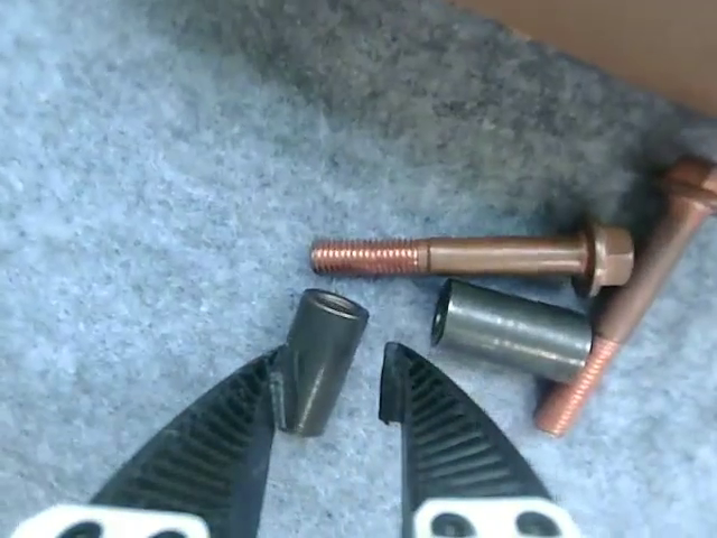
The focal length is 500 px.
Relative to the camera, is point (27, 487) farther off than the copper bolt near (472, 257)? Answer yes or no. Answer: Yes.
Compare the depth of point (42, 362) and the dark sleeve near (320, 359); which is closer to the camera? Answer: dark sleeve near (320, 359)
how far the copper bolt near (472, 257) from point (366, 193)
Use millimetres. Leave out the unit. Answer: 33
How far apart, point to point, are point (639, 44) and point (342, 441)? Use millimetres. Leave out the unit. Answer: 120
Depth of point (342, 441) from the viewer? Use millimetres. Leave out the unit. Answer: 145
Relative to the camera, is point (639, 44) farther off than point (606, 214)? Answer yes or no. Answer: No.
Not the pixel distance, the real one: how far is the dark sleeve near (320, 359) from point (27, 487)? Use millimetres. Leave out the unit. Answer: 115
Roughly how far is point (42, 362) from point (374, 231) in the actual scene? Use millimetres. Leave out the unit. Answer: 107
